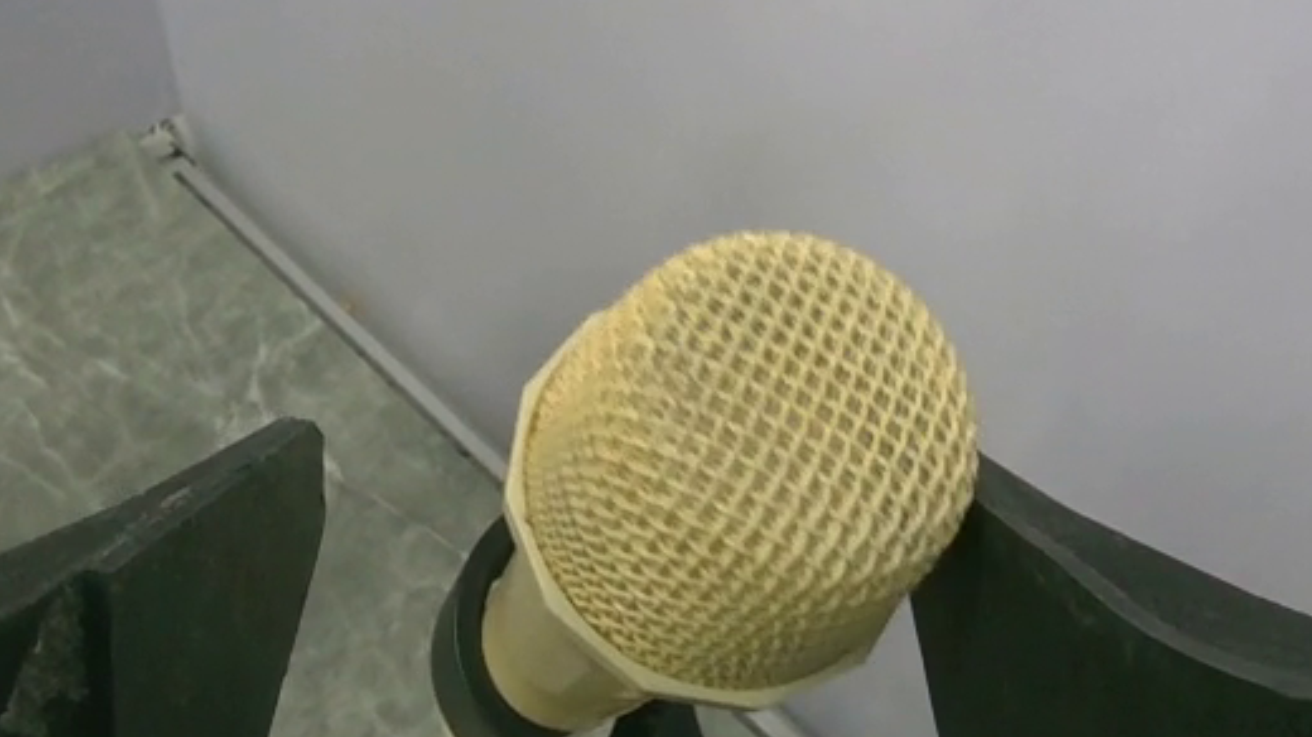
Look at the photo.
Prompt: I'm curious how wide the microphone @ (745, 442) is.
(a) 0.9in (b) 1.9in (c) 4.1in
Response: b

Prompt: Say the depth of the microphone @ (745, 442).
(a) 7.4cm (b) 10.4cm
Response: b

